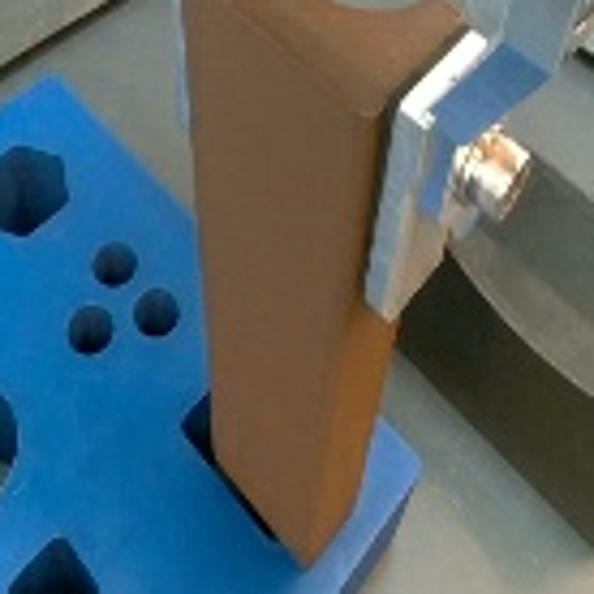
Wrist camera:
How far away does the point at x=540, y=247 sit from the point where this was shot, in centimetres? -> Maybe 35.2 centimetres.
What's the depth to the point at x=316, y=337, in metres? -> 0.149 metres or so.
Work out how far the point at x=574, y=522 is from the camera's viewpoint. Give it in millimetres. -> 295 millimetres from the camera.
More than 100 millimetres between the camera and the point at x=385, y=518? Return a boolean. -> True
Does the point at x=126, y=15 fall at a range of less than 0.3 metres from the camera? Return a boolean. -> False
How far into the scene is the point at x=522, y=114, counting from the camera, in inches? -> The camera is 16.8 inches from the point at x=522, y=114.
